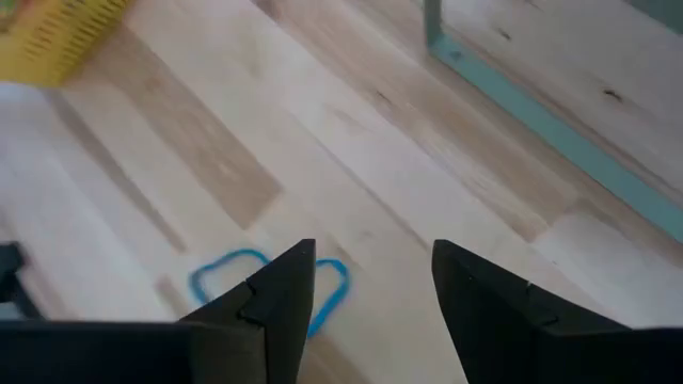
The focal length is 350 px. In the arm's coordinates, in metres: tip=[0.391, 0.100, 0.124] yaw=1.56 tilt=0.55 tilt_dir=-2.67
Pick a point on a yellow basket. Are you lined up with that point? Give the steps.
Yellow basket: at (53, 28)
Spot straight below the gripper: (410, 245)
Error right in the image ≈ -0.275 m
Error up in the image ≈ 0.171 m
Image right, in the arm's axes = (cos(yaw), sin(yaw)) = (cos(1.56), sin(1.56)) = (0.011, 1.000)
Image up, in the arm's axes = (-sin(yaw), cos(yaw)) = (-1.000, 0.011)
Move = error right × image right + error up × image up = -0.275 × (0.011, 1.000) + 0.171 × (-1.000, 0.011) = (-0.174, -0.273) m
Goal = tip + move = (0.391, 0.100) + (-0.174, -0.273) = (0.217, -0.173) m
Length of the move = √((-0.174)² + (-0.273)²) = 0.324 m
Lined up (within 0.02 m)? 0.324 ≥ 0.02, so no
